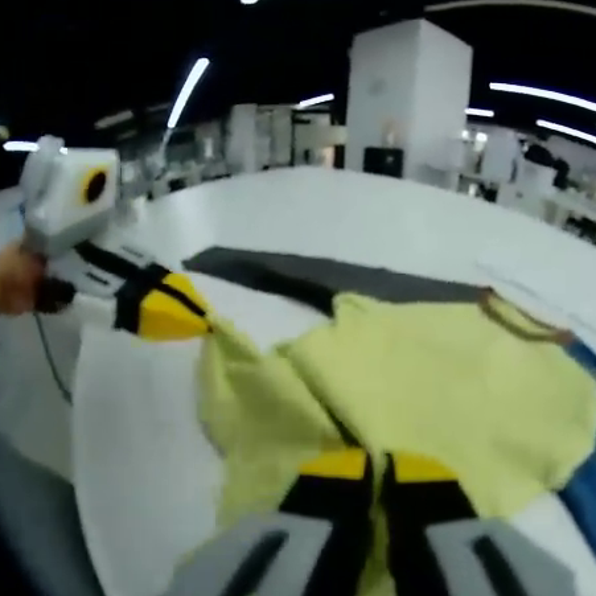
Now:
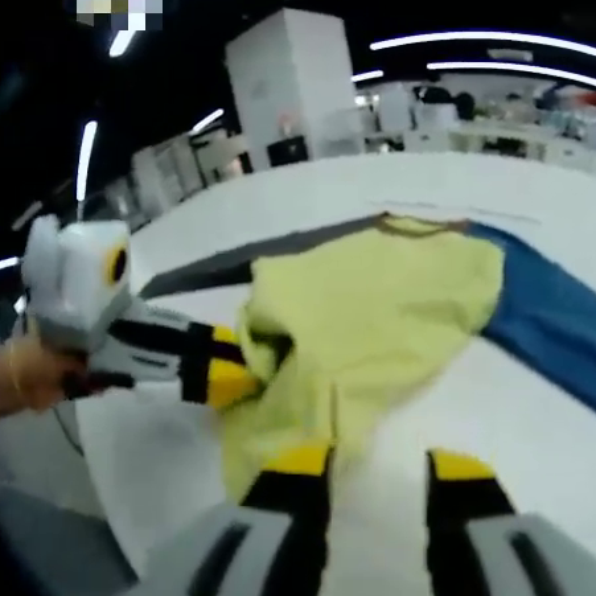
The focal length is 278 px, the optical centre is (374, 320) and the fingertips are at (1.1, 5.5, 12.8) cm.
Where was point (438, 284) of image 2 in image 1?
[535, 419]
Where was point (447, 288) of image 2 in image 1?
[544, 430]
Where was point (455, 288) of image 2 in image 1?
[552, 433]
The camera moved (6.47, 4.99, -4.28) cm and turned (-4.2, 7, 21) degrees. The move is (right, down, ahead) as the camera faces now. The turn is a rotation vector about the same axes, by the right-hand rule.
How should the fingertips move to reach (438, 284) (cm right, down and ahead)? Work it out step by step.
Same point in image 1: (535, 419)
Lens distortion: too large to triangulate
Depth ≈ 24.8 cm
Right of the camera = (x - centre x) × depth / focal length = (438 - 374) × 24.8 / 278 = 5.7 cm
Down from the camera = (y - centre y) × depth / focal length = (284 - 320) × 24.8 / 278 = -3.2 cm
Offset = (right, down, depth) - fingertips = (5.7, -3.2, 24.8) - (1.1, 5.5, 12.8) = (4.6, -8.7, 12.0) cm
Is that point where the fingertips would close? no
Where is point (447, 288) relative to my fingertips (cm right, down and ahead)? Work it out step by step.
Same point in image 1: (544, 430)
Lens distortion: too large to triangulate
Depth ≈ 24.0 cm
Right of the camera ≈ 6.5 cm
Down from the camera ≈ -2.8 cm
Offset = (right, down, depth) - fingertips = (6.5, -2.8, 24.0) - (1.1, 5.5, 12.8) = (5.4, -8.3, 11.2) cm
Is that point where the fingertips would close? no
